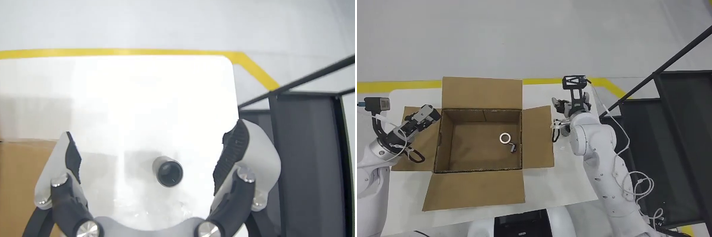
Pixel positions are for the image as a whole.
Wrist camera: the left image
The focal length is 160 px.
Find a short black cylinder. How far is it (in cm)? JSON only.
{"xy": [169, 173], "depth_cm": 31.3}
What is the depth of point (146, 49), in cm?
106.9
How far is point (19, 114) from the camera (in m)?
0.341
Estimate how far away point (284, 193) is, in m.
0.585
